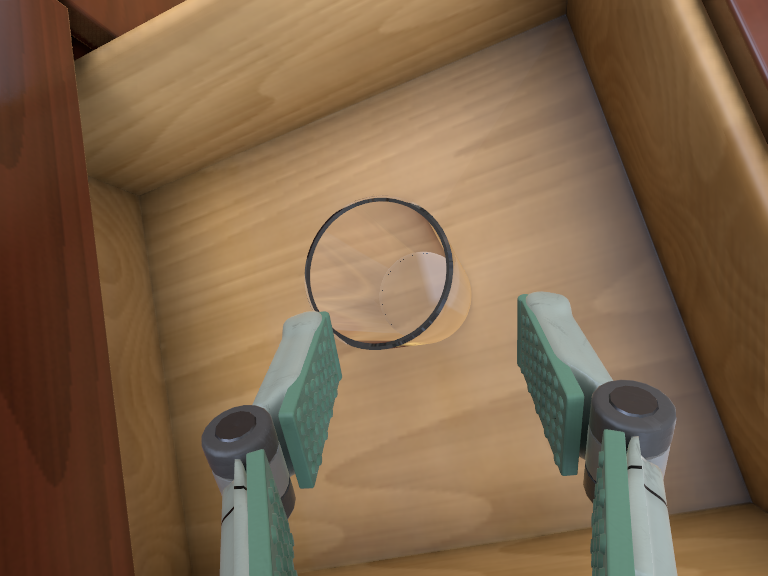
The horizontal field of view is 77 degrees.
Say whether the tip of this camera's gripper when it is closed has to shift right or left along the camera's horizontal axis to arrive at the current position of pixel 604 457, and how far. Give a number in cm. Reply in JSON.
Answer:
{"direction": "right", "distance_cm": 2.7}

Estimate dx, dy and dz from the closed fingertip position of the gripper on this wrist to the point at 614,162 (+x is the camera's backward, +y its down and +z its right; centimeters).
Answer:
(-15.6, -9.6, 12.7)

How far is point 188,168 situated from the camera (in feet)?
1.244

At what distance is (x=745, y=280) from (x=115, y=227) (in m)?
0.391

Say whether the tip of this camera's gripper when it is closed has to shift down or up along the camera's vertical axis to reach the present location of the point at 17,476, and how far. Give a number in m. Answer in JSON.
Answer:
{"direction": "down", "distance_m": 0.042}

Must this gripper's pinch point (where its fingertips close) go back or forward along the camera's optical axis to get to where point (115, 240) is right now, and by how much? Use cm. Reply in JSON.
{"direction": "forward", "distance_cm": 22.8}

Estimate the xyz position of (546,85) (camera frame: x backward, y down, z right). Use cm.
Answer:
(-30.9, -13.0, 10.5)

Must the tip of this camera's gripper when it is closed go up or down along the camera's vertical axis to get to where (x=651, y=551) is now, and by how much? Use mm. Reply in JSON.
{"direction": "down", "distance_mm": 20}

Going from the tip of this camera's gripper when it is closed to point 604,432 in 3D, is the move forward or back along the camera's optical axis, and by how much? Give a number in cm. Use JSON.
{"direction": "back", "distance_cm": 4.5}

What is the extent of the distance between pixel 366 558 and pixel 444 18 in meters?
0.337

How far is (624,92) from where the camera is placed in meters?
0.248

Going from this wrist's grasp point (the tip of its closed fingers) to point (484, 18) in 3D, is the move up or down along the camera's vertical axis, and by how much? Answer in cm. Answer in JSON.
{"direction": "up", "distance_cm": 18.7}

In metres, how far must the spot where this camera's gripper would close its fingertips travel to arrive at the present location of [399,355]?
0.182

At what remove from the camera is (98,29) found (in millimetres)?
268

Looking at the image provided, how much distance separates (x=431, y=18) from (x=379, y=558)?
1.089ft

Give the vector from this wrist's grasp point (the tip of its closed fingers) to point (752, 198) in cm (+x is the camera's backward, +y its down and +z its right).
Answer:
(-2.4, -5.0, 11.0)

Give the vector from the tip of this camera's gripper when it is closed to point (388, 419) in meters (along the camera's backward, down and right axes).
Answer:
(-0.177, 0.065, -0.009)

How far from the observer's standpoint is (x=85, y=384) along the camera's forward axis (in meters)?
0.193

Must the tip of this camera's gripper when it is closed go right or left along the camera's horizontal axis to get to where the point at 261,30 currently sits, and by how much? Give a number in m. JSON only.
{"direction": "left", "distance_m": 0.079}

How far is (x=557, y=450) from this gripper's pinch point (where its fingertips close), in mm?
41
